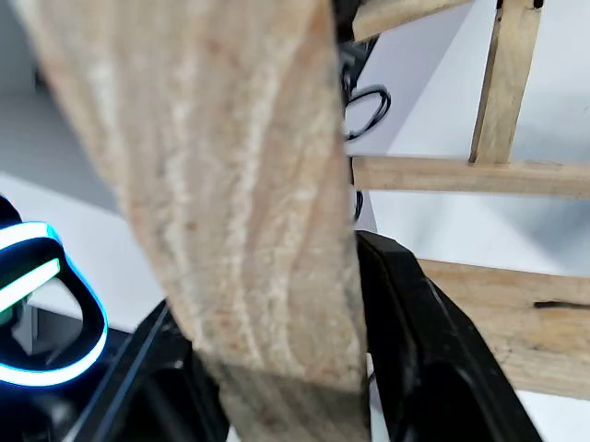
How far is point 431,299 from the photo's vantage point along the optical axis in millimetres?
61

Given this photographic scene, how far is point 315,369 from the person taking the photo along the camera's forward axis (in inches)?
2.30

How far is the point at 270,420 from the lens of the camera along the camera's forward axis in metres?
0.062

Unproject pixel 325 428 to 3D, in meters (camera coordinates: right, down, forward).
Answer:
(0.006, 0.044, 0.063)

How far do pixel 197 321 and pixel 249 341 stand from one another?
0.011 metres

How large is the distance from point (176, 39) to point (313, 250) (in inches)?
1.61

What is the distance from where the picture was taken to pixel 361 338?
58 mm

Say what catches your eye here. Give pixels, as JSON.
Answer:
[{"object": "crossbar", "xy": [461, 174]}]

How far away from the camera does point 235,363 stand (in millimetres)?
58

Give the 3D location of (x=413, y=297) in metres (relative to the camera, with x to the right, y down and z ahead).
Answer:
(0.024, 0.014, 0.060)

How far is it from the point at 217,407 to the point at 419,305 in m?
0.048

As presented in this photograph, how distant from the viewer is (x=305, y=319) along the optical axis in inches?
2.20

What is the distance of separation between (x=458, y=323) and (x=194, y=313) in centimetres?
5.4

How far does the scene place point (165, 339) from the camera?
0.188ft

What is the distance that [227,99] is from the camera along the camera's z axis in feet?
0.151
